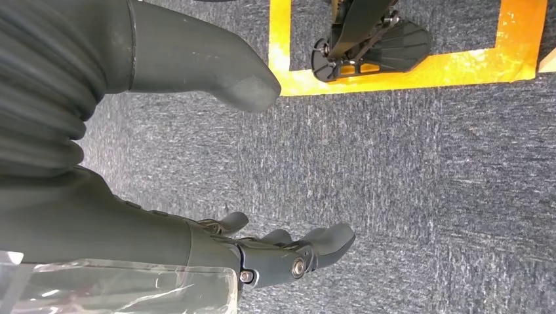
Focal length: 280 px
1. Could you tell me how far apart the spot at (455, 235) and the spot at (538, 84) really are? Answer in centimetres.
26.9 centimetres
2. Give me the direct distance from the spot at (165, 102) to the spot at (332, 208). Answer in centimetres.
59.1 centimetres
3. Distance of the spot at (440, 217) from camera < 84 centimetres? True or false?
true
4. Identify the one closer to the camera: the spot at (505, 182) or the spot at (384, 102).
the spot at (505, 182)
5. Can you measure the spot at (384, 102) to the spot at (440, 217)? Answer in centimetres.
23.1 centimetres
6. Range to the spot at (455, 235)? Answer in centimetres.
48.6 centimetres
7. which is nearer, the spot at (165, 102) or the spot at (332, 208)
the spot at (332, 208)
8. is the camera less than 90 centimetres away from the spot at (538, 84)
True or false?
true
